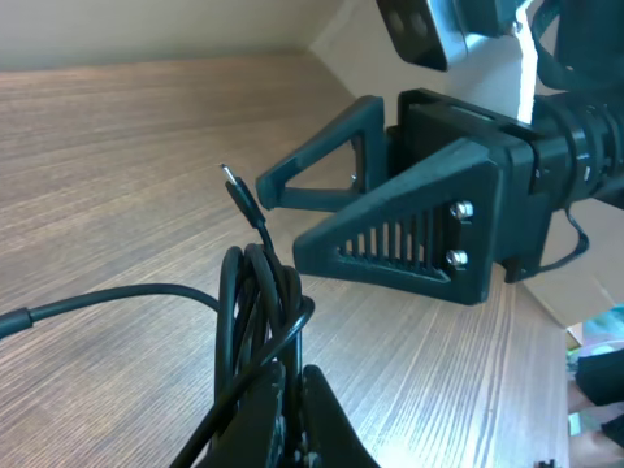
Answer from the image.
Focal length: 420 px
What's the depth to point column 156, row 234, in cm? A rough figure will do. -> It's 39 cm away.
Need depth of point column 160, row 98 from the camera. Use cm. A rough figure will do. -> Looks like 51 cm.
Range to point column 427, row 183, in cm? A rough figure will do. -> Close to 15 cm.
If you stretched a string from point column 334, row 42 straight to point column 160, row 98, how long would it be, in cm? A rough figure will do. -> Roughly 50 cm in a straight line.
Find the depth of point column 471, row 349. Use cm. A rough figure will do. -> Approximately 62 cm.
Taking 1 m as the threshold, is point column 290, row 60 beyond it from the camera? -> no
